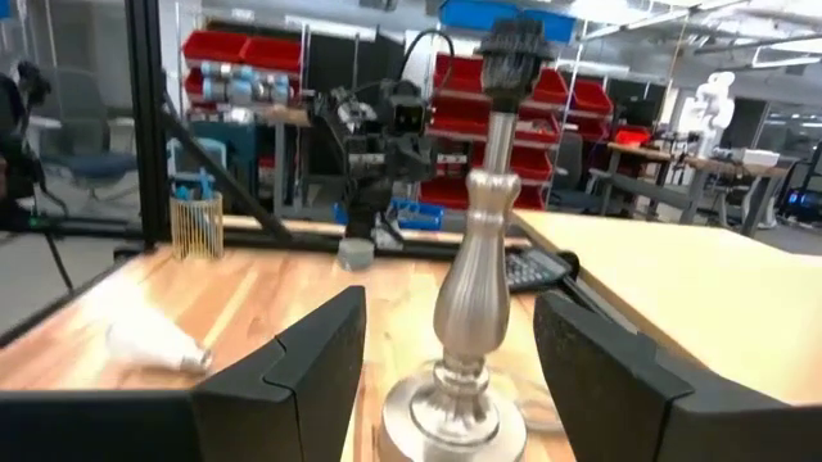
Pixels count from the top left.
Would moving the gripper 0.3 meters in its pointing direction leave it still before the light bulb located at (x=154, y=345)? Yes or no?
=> no
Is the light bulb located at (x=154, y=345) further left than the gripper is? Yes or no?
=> yes
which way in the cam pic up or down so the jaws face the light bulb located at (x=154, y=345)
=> down
